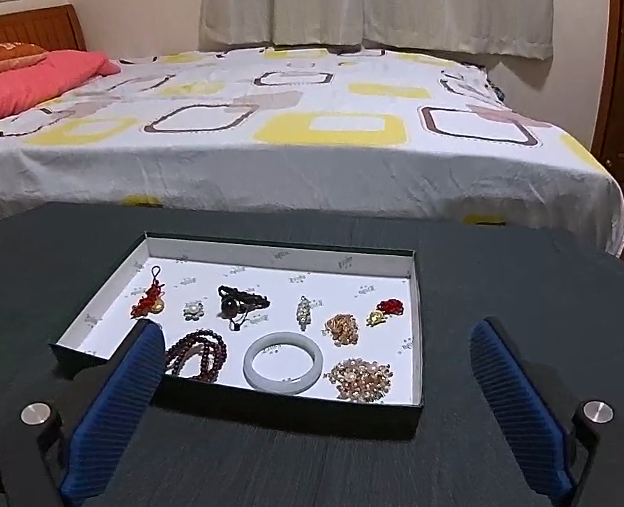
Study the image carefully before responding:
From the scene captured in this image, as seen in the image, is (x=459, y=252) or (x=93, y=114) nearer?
(x=459, y=252)

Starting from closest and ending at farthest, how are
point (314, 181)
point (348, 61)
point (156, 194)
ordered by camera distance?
1. point (314, 181)
2. point (156, 194)
3. point (348, 61)

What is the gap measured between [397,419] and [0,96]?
146.6 centimetres

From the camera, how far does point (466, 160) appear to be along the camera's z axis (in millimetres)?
617

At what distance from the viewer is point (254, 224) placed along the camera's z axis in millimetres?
642

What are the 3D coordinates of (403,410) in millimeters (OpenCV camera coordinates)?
(66, 115, 295)

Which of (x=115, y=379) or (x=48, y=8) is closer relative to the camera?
(x=115, y=379)

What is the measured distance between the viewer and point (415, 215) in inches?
25.75

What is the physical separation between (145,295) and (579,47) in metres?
2.185

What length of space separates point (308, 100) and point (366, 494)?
2.838 ft

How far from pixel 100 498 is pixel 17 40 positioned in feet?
7.096

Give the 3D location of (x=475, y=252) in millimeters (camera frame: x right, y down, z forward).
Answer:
(216, 1, 540)

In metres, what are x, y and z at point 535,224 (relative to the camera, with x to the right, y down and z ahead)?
(0.365, -0.041, 0.634)

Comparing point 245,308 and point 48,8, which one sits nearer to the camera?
point 245,308

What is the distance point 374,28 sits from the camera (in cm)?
175.1

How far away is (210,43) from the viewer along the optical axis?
191.6 centimetres

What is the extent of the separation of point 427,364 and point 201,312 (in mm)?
230

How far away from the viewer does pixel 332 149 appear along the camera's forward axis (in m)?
0.649

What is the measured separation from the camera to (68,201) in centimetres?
75.1

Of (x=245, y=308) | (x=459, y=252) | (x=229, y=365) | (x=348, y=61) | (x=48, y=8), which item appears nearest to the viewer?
(x=229, y=365)

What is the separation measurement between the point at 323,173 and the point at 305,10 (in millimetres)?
1445

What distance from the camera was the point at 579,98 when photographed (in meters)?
1.786

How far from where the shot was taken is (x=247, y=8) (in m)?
1.776
